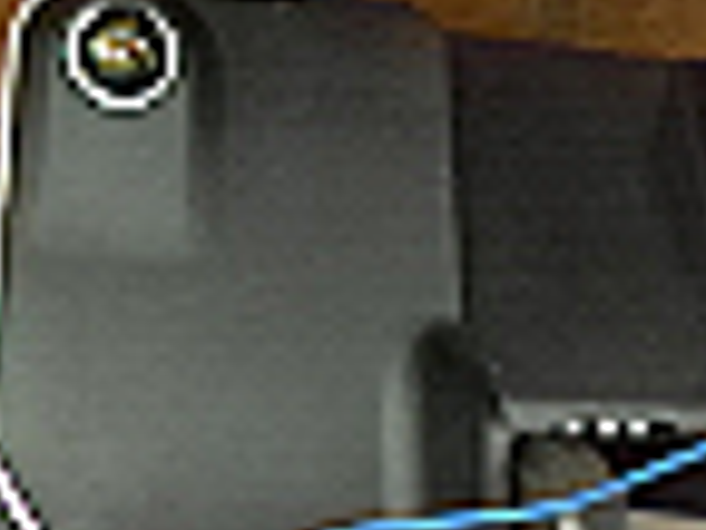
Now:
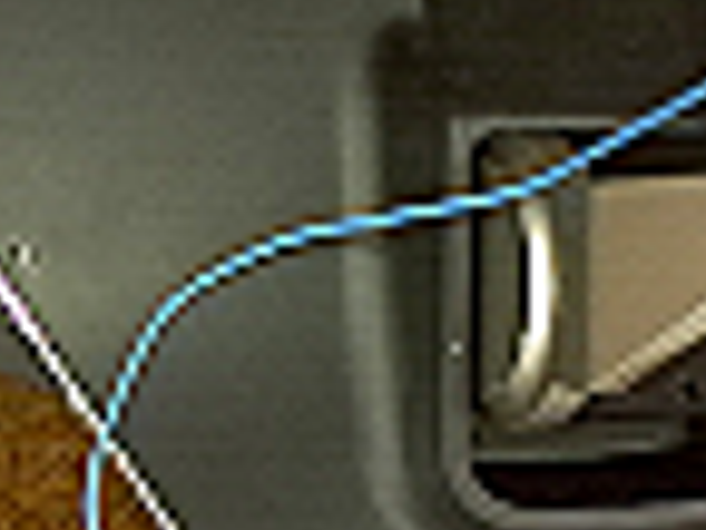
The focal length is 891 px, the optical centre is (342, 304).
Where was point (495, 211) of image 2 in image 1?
[533, 525]
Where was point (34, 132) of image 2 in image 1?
[100, 423]
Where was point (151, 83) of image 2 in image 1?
[210, 378]
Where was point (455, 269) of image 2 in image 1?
out of view
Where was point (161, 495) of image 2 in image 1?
out of view
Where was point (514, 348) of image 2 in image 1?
out of view
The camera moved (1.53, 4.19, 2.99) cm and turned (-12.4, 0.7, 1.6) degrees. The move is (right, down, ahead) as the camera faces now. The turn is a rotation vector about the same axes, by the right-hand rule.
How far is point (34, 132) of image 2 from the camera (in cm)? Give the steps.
Same point in image 1: (100, 423)
Lens distortion: small
Corrected for the turn = (100, 423) rotated by (12.4, -0.7, -1.6) degrees = (90, 236)
Disparity in y = 236 - 132 = 104 px
Pixels from centre = 236 - 304 = -68 px
Depth = (focal length * move down - pixels from centre * move ahead) / disparity = (891 * 4.19 - (-68) * 2.99) / 104 = (3733.29 - (-203.32)) / 104 = 3936.61 / 104 = 37.9 cm
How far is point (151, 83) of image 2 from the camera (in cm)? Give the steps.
Same point in image 1: (210, 378)
Lens distortion: small
Corrected for the turn = (210, 378) rotated by (12.4, -0.7, -1.6) degrees = (198, 188)
Disparity in y = 188 - 83 = 105 px
Pixels from centre = 188 - 304 = -116 px
Depth = (focal length * move down - pixels from centre * move ahead) / disparity = (891 * 4.19 - (-116) * 2.99) / 105 = (3733.29 - (-346.84)) / 105 = 4080.13 / 105 = 38.9 cm
